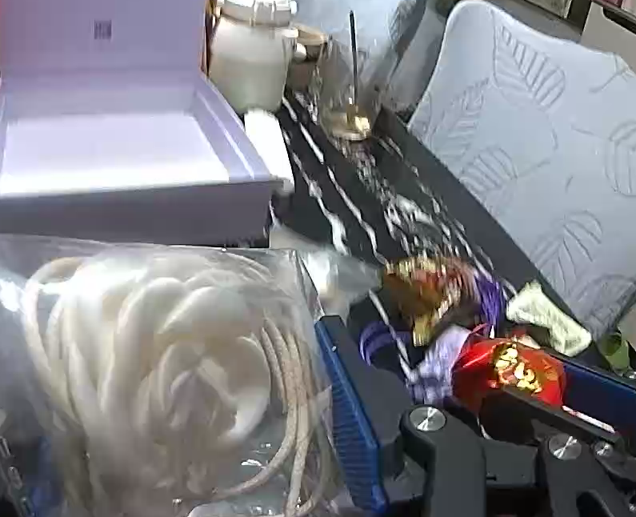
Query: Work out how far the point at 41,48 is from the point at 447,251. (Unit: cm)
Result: 44.6
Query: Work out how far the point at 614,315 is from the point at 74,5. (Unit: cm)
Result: 63.0
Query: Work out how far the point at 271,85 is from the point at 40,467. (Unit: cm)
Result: 51.5
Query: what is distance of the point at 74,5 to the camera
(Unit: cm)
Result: 39.2
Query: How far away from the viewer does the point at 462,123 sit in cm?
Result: 62.7
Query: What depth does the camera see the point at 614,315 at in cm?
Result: 44.1
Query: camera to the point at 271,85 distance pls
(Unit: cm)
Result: 53.1
